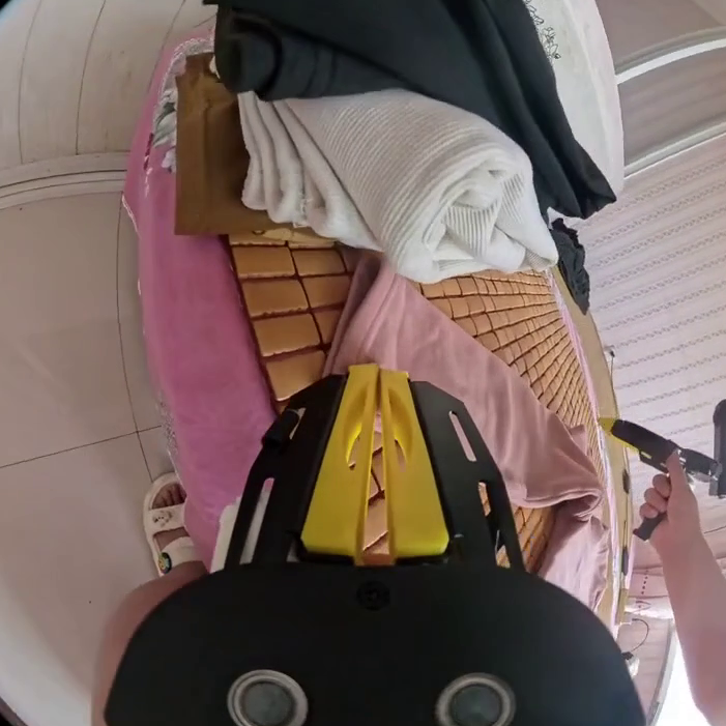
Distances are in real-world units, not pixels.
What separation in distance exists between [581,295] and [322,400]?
152.3cm

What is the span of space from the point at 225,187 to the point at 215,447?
14.2 cm

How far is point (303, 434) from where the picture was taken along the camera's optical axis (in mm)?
87

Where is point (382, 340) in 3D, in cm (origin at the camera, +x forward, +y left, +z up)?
(20.1, -1.3, 1.6)

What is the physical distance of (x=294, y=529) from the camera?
0.204ft

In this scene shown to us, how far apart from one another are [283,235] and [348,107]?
0.101m

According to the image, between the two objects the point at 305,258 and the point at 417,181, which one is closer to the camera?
the point at 417,181

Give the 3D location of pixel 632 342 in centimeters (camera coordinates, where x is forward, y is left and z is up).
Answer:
(131.2, -163.7, 13.4)

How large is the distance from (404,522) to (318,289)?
160 millimetres

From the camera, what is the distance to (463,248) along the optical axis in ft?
0.462

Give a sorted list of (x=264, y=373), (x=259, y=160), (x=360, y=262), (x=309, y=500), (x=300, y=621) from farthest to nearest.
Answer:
1. (x=360, y=262)
2. (x=264, y=373)
3. (x=259, y=160)
4. (x=309, y=500)
5. (x=300, y=621)

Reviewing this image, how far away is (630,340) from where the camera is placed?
51.96 inches

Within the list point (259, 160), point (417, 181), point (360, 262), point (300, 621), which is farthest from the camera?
point (360, 262)

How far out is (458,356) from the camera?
262mm

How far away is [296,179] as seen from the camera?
0.116 meters

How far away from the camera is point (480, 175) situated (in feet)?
0.305

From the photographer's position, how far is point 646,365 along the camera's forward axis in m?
1.259

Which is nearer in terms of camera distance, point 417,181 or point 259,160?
point 417,181

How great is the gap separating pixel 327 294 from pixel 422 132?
12.5cm

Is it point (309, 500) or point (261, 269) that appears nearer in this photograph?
point (309, 500)

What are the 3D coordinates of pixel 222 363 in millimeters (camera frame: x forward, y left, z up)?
(154, 79, 0)

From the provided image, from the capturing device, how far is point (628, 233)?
1.188m

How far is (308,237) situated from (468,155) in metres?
0.132
